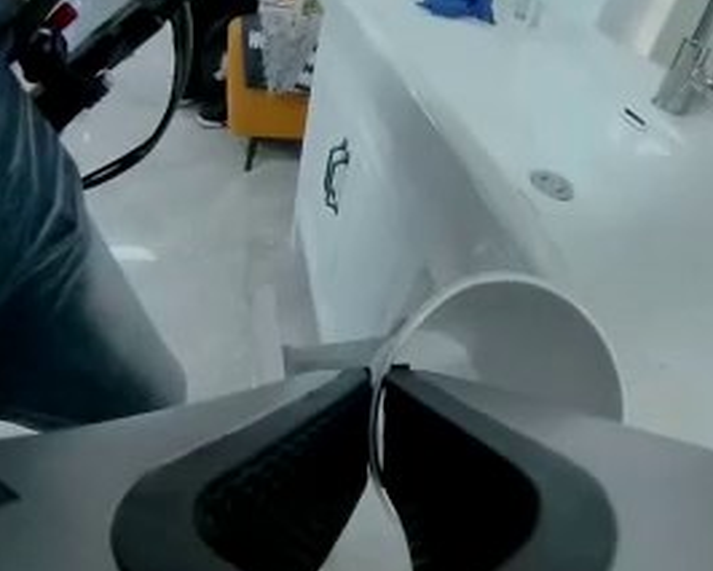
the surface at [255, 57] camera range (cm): 103
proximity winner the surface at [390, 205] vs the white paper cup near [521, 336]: white paper cup near [521, 336]
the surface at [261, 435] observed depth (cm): 8
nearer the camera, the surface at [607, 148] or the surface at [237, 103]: surface at [607, 148]
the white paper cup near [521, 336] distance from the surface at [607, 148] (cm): 44
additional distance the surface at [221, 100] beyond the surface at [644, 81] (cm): 97
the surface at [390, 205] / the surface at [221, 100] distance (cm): 134
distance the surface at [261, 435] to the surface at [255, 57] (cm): 121
